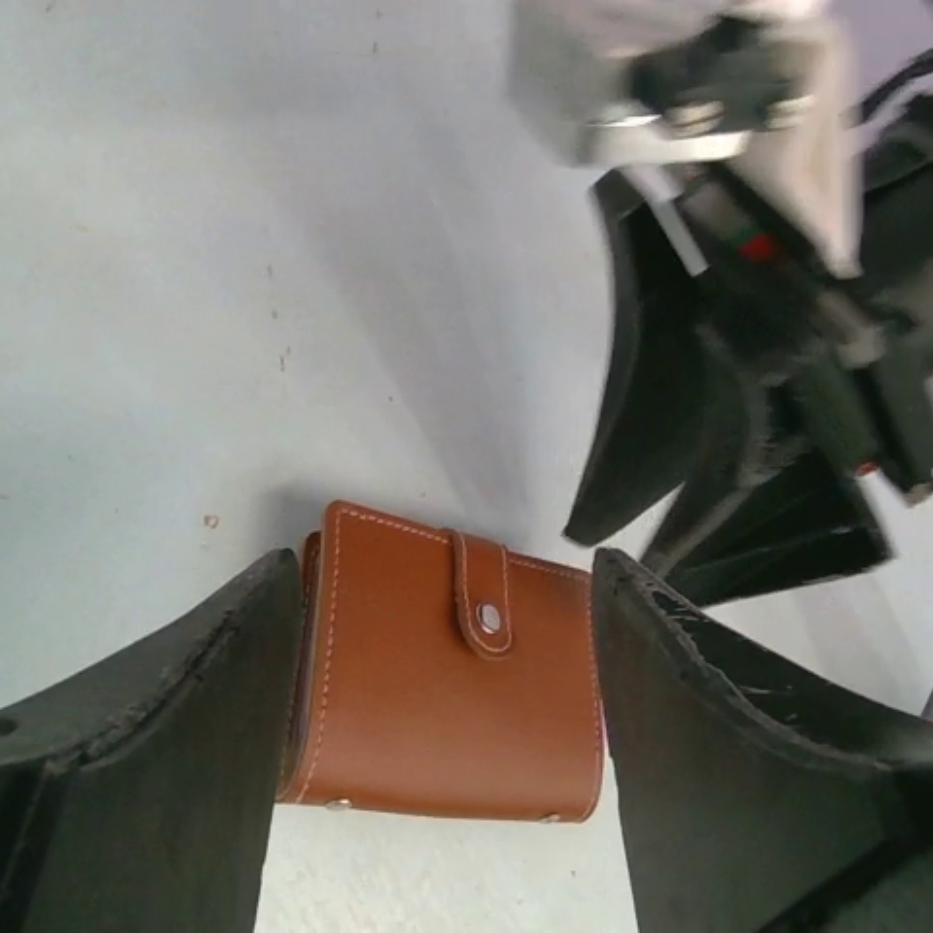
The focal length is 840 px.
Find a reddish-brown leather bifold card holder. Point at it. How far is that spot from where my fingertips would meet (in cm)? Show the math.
Where the fingertips would meet: at (444, 569), depth: about 14.9 cm
Reddish-brown leather bifold card holder: at (446, 727), depth: about 22.5 cm
Forward = object depth - fingertip depth = 22.5 - 14.9 = 7.6 cm
Right of the fingertips: about 0.0 cm
Down from the fingertips: about 5.2 cm
Distance = sqrt(forward^2 + right^2 + down^2) = sqrt(7.6^2 + 0.0^2 + 5.2^2) = 9.2 cm
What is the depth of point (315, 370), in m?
0.26
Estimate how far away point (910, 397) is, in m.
0.19
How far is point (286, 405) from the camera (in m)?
0.25
